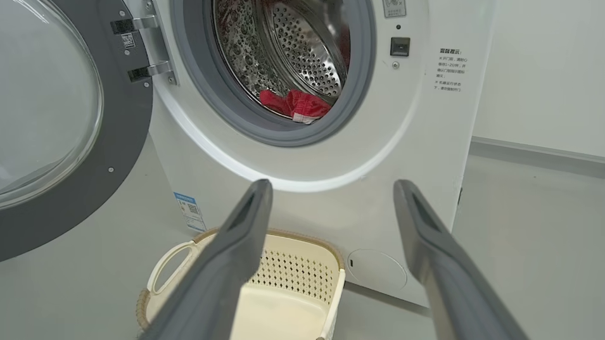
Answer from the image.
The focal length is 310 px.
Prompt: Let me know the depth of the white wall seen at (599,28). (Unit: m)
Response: 0.628 m

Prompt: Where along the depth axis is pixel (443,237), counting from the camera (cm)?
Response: 7.7 cm

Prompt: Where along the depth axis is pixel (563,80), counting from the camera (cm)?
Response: 71.9 cm

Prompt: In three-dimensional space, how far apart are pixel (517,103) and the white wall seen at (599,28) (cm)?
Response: 23.7 cm

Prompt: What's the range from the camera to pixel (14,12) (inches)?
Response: 13.3 in

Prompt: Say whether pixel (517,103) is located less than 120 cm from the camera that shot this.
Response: Yep

